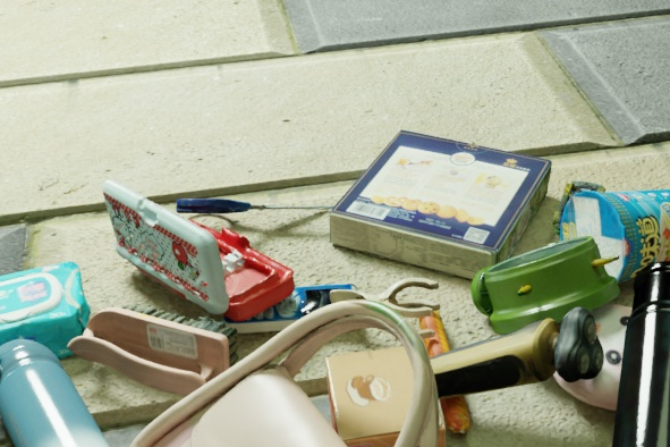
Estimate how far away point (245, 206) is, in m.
1.076
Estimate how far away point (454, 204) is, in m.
1.061
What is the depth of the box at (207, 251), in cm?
97.2
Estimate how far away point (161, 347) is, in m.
0.866
